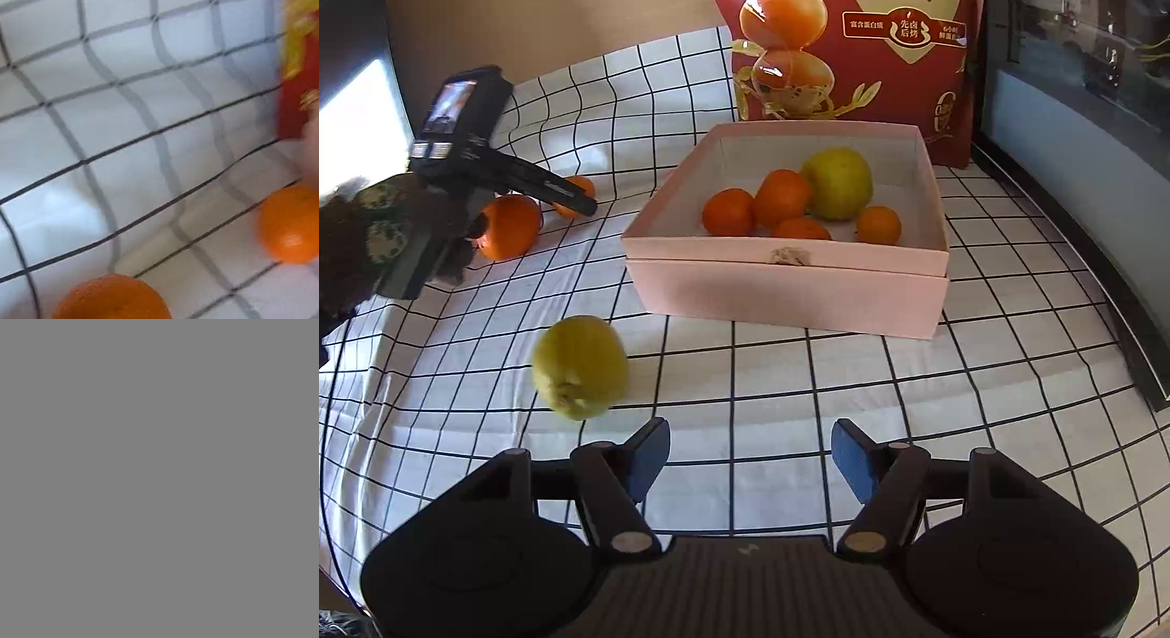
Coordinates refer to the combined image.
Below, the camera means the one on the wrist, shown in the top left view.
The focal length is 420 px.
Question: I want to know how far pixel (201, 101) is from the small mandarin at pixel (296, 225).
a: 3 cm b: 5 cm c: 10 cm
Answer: c

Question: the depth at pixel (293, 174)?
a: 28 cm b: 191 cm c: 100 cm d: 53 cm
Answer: a

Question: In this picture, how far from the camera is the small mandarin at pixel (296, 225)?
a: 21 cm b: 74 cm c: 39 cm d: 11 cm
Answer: a

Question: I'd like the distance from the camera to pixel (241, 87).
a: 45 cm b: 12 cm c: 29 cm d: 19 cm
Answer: c

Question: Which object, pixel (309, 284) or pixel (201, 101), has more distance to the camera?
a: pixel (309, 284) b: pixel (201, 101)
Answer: b

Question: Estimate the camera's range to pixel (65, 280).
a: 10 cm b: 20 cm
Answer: b

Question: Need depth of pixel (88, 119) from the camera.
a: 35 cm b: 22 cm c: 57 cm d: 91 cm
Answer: b

